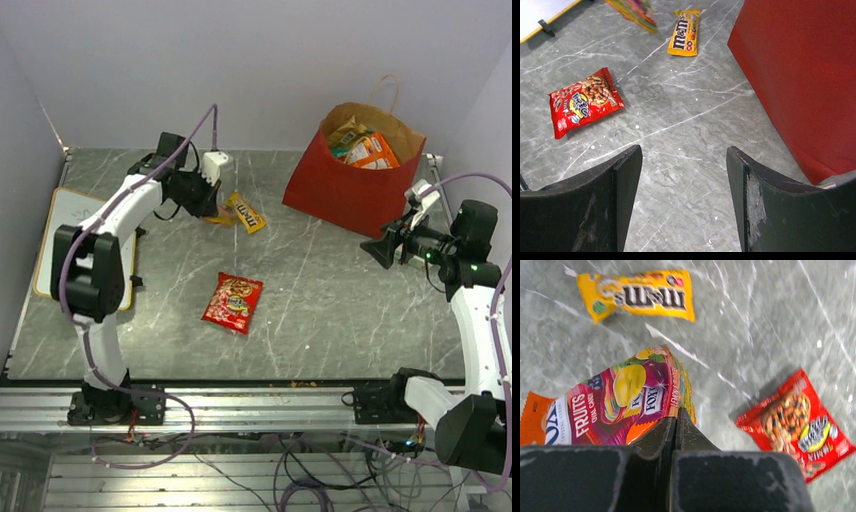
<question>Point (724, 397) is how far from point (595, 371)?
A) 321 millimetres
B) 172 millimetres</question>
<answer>B</answer>
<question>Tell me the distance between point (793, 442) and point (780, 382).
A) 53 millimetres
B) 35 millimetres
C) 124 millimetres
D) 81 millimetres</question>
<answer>D</answer>
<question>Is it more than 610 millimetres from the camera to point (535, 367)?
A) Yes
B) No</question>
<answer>B</answer>
